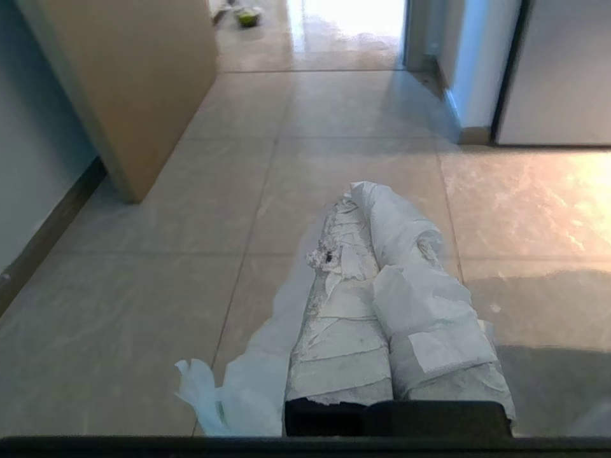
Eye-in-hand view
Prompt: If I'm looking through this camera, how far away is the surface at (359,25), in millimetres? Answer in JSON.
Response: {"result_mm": 2458}

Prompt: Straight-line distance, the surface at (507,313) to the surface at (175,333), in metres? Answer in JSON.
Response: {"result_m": 0.817}

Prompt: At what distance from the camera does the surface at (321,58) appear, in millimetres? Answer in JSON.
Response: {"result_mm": 2142}

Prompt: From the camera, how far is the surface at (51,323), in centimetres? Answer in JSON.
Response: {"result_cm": 108.9}

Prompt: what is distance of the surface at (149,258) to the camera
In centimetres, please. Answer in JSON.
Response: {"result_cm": 122.1}

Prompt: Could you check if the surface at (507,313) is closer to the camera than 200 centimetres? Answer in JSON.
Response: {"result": true}

